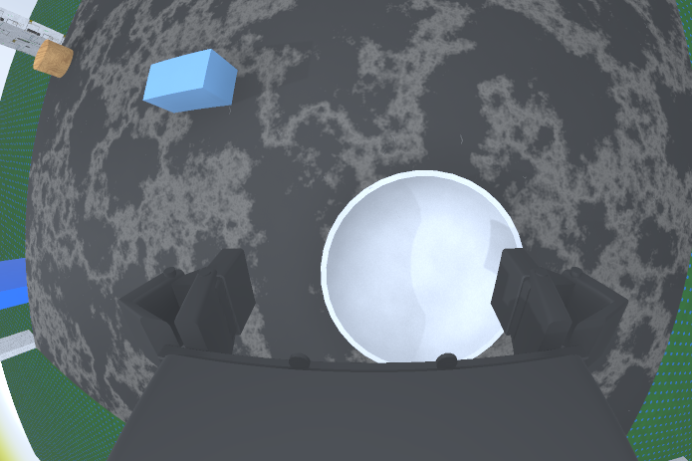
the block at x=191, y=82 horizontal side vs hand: left
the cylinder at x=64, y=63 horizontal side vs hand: left
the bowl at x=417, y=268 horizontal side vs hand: right
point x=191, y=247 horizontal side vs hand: left
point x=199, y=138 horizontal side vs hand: left
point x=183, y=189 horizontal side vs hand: left
